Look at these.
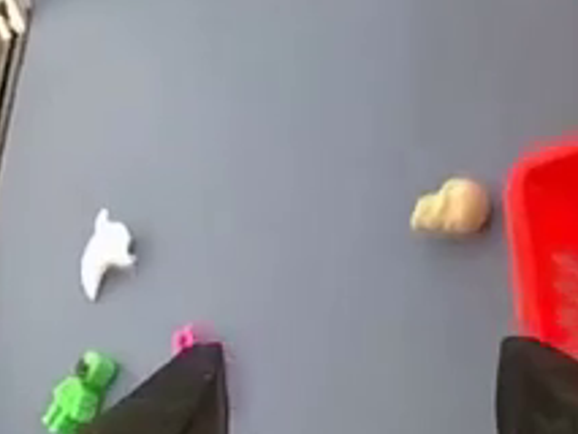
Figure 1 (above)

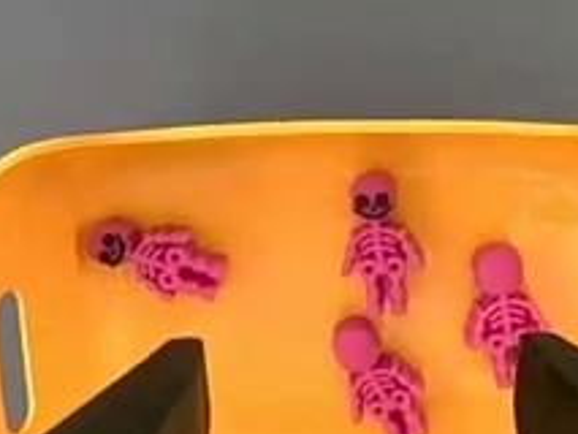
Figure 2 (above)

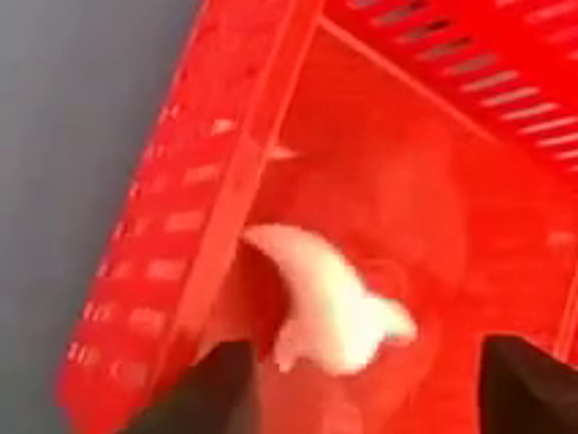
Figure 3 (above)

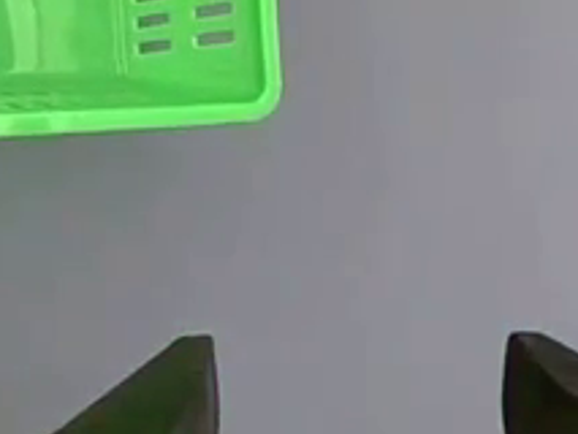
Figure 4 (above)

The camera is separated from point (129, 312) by 25.7 centimeters.
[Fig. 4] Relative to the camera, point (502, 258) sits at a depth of 35.2 centimeters.
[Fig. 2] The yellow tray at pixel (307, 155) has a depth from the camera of 21.2 centimeters.
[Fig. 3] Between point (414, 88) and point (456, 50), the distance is 1.7 centimeters.
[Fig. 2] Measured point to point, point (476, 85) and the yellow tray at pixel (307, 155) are 4.3 centimeters apart.
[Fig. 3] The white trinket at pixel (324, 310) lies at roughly 16.0 centimeters from the camera.
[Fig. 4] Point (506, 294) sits 35.4 centimeters from the camera.
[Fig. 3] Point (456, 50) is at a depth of 18.0 centimeters.
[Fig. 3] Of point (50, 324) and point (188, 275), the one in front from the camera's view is point (188, 275).
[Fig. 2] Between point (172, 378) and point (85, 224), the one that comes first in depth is point (172, 378).
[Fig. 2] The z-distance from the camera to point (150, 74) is 21.9 centimeters.
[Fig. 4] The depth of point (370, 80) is 30.8 centimeters.
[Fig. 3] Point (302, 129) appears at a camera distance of 17.6 centimeters.
